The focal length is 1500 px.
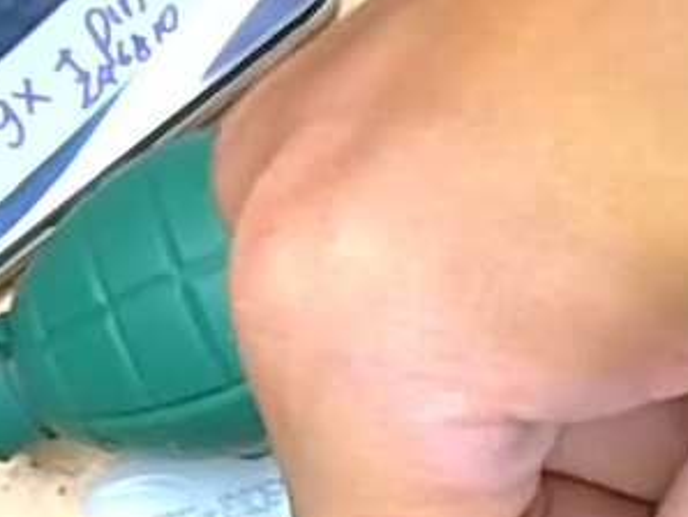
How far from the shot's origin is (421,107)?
0.421ft

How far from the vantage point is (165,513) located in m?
0.304

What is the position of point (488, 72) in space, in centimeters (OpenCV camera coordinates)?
(1.2, -1.6, 12.6)

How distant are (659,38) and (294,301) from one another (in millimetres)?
37

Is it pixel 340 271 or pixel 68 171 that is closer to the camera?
pixel 340 271

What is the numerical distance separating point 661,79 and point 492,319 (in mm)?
24

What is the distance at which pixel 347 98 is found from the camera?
135mm

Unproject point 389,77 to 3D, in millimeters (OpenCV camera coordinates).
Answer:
(4, -16, 133)

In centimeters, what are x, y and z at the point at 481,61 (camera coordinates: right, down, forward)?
(1.2, -1.7, 12.7)

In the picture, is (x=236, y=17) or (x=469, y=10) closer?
(x=469, y=10)

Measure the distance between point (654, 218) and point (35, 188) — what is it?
215mm

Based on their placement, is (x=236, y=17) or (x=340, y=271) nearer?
(x=340, y=271)

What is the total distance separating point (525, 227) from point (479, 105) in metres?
0.011

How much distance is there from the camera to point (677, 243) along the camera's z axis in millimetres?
123

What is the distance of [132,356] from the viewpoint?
0.269 meters

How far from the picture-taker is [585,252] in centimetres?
12.3

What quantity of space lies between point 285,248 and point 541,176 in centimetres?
2.2

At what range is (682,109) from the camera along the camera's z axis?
121 millimetres

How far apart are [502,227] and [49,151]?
0.211 m

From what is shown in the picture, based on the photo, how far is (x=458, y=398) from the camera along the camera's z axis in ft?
0.416

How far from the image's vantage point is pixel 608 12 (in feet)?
0.407
